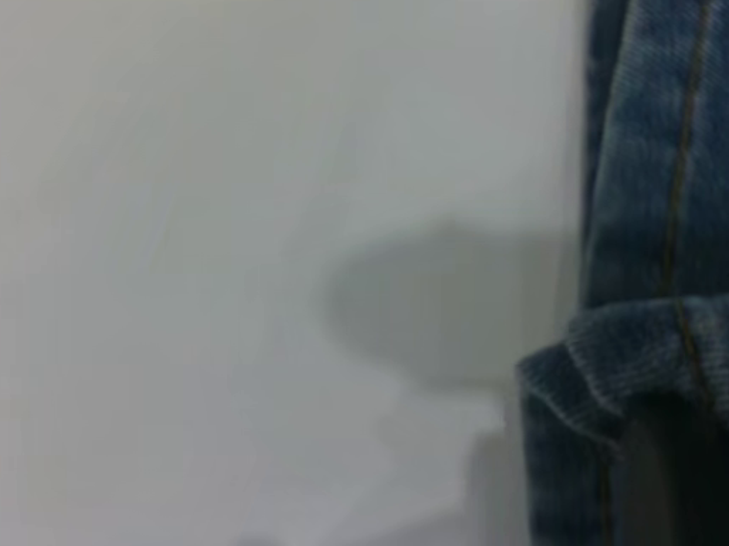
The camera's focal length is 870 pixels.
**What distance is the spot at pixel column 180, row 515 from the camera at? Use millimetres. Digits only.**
166

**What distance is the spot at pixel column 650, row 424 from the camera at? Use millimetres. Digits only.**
116

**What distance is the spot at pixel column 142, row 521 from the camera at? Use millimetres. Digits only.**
168

